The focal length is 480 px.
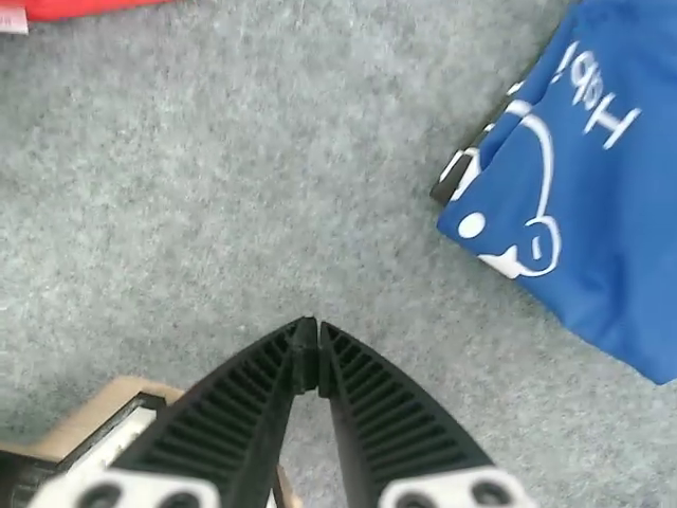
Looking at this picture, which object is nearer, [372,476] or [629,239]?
[372,476]

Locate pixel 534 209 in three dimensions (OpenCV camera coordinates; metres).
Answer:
(0.083, -0.021, 0.215)

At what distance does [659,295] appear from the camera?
222 mm

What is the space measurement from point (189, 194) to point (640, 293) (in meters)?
0.22

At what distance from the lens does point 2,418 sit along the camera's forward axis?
24.2 centimetres

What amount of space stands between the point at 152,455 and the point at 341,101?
18.4 centimetres

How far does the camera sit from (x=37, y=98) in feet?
0.70

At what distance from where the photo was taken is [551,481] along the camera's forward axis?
0.29 metres

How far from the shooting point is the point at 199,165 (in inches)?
8.93

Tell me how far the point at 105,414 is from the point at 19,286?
7.8cm

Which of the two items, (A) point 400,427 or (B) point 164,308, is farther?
(B) point 164,308

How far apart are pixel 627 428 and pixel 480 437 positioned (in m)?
0.09

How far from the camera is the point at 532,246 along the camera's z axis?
0.22 meters

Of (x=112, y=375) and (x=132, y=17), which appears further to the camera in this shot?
(x=112, y=375)

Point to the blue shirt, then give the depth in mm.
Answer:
[592, 202], 222 mm

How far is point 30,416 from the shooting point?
0.24 meters

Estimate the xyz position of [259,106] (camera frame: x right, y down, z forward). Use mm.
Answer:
(-42, -69, 224)

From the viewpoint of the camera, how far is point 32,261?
228 mm
